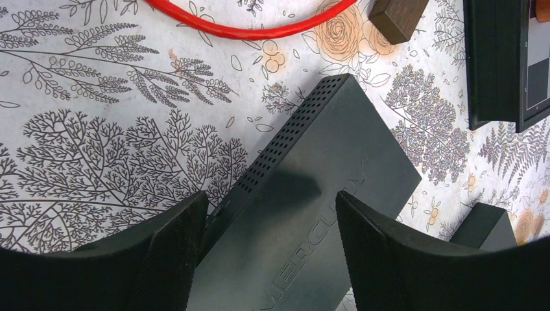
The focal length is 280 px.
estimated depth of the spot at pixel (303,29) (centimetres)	15.6
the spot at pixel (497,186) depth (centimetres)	30.2
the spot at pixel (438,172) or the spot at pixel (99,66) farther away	spot at pixel (438,172)
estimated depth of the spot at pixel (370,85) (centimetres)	19.5
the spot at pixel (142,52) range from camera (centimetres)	12.8
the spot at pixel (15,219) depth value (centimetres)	11.6
